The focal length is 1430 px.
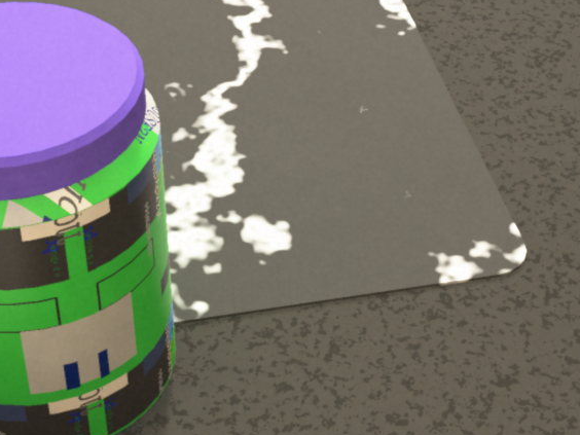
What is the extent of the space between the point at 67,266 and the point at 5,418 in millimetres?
64

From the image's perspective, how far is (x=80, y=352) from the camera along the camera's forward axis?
16.76 inches

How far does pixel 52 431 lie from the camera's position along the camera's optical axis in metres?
0.443

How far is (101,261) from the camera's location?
0.409m

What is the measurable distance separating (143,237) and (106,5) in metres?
0.262

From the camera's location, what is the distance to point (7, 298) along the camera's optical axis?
15.93 inches

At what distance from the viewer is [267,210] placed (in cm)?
54.9

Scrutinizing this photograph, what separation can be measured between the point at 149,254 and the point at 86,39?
0.066 meters

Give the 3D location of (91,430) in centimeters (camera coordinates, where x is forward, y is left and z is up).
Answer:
(44.9, 6.3, -6.7)

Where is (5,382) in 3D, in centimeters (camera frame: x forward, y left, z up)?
(42.7, 8.5, -4.9)

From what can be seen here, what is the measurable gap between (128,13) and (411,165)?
0.165 meters

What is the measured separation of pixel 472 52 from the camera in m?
0.632

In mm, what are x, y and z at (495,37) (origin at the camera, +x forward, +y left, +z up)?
(642, -92, 81)

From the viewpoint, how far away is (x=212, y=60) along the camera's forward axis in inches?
24.61

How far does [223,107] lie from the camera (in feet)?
1.965

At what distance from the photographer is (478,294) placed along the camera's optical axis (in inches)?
20.32
